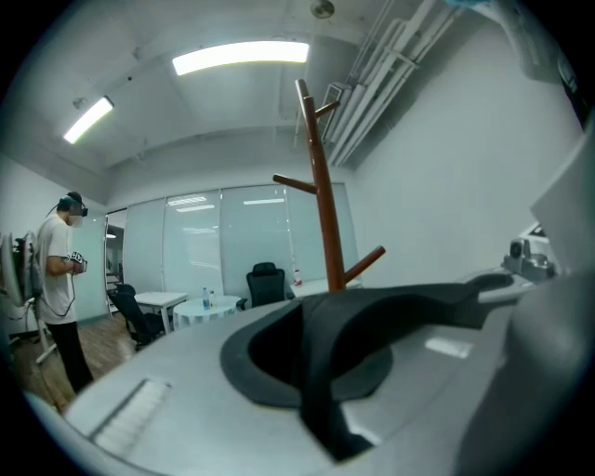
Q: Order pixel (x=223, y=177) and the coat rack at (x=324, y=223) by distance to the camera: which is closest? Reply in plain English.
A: Measured from the camera, the closer of pixel (x=223, y=177) and the coat rack at (x=324, y=223) is the coat rack at (x=324, y=223).
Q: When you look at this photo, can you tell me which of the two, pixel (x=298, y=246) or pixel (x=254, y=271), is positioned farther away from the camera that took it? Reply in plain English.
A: Checking pixel (x=298, y=246) against pixel (x=254, y=271), the farther from the camera turns out to be pixel (x=298, y=246).
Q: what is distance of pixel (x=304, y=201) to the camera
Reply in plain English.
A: Measured from the camera, pixel (x=304, y=201) is 2.32 m away.
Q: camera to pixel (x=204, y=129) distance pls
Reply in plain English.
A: Pixel (x=204, y=129) lies at roughly 1.83 m from the camera.
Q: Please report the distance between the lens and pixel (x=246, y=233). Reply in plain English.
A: Looking through the camera, pixel (x=246, y=233) is about 2.06 m away.
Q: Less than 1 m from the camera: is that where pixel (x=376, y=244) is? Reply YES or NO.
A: NO
